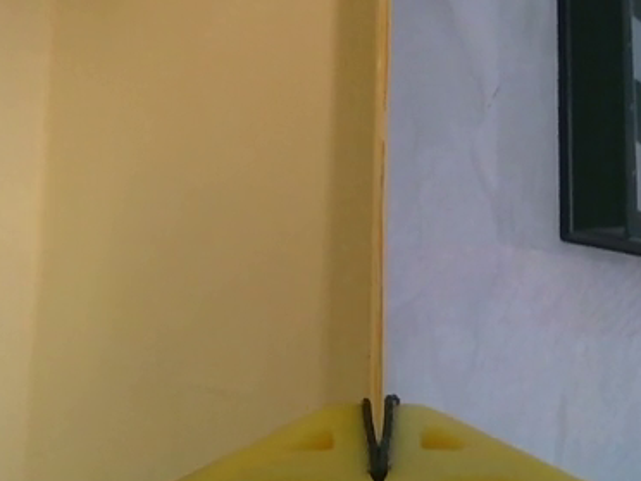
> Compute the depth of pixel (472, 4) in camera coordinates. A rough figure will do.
roughly 0.35 meters
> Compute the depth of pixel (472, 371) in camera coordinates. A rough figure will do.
roughly 0.33 meters
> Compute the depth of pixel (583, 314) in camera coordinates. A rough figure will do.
roughly 0.41 meters
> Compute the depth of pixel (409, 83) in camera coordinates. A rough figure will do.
roughly 0.31 meters
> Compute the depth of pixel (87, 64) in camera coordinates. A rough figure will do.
roughly 0.17 meters
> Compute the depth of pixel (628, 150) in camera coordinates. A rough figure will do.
roughly 0.37 meters
